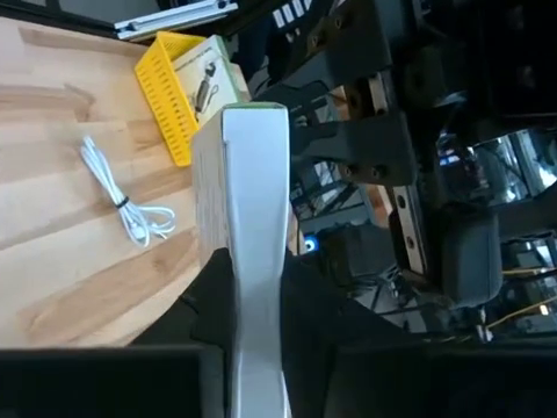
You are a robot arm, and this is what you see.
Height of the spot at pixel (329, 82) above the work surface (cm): 23.9
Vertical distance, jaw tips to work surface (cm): 21.7
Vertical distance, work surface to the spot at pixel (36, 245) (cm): 0.0
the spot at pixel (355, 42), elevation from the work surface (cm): 25.3
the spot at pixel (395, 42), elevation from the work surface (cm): 26.6
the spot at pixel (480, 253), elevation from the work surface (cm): 26.8
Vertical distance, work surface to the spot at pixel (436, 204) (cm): 25.9
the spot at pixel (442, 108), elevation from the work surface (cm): 27.2
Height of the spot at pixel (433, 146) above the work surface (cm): 26.5
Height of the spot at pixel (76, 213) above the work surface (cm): 0.0
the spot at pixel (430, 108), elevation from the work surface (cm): 26.9
